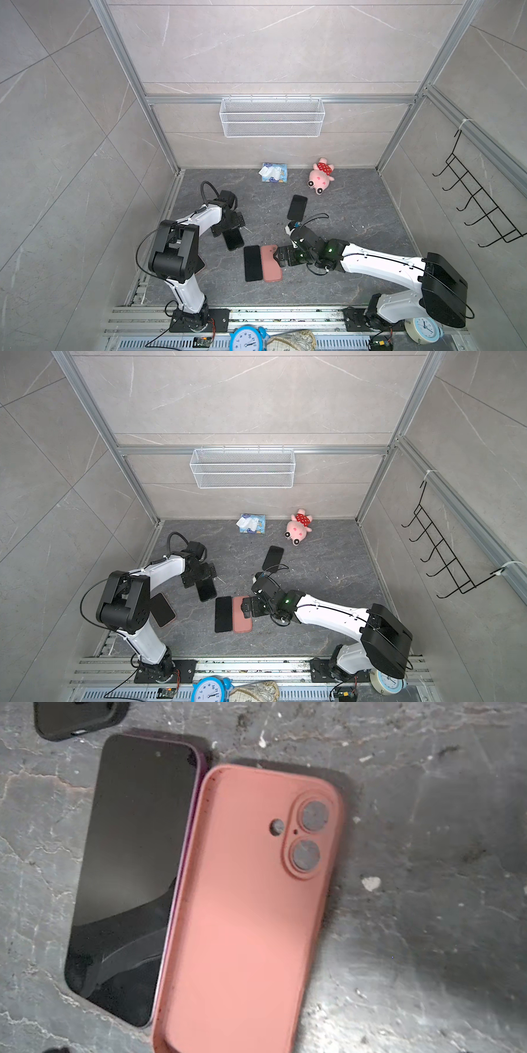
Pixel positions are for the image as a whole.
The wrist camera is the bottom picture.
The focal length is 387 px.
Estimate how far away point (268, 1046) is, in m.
0.184
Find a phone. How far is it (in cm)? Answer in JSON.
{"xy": [131, 873], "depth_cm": 21.8}
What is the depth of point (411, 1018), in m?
0.161
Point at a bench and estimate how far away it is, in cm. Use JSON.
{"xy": [509, 742], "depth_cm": 15.2}
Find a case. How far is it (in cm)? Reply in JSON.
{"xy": [245, 921], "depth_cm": 19.2}
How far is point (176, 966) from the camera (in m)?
0.207
